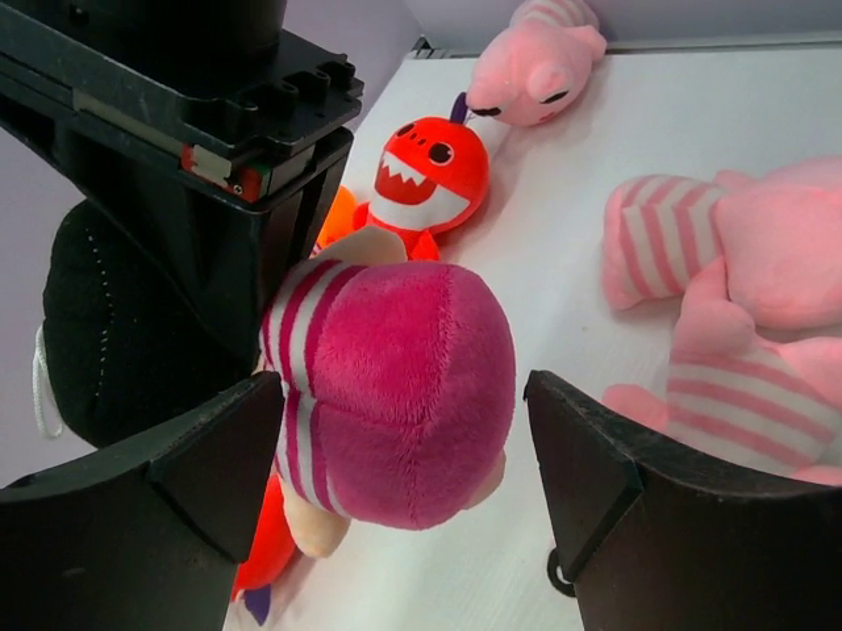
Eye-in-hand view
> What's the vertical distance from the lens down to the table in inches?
The lens's height over the table is 14.6 inches.
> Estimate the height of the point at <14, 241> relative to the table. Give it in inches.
The point at <14, 241> is 9.6 inches above the table.
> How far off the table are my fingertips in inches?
The tool tip's height over the table is 10.1 inches.
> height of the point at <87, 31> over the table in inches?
Relative to the table, the height of the point at <87, 31> is 14.0 inches.
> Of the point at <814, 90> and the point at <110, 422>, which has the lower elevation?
Of the point at <814, 90> and the point at <110, 422>, the point at <814, 90> is lower.
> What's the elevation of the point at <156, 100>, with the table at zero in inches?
Relative to the table, the height of the point at <156, 100> is 13.4 inches.
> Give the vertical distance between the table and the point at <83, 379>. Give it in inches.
The point at <83, 379> is 11.7 inches above the table.
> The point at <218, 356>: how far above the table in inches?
Relative to the table, the height of the point at <218, 356> is 10.6 inches.
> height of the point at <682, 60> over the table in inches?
Relative to the table, the height of the point at <682, 60> is 0.0 inches.
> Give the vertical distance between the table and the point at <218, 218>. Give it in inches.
Relative to the table, the height of the point at <218, 218> is 12.0 inches.
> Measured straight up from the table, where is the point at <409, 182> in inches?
The point at <409, 182> is 3.3 inches above the table.
